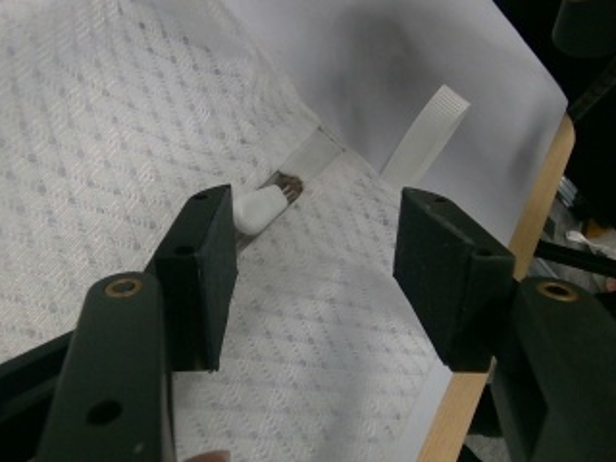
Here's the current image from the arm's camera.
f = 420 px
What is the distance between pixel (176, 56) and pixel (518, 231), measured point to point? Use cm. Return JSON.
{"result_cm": 18.1}

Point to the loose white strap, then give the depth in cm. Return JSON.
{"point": [424, 133], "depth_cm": 13.2}

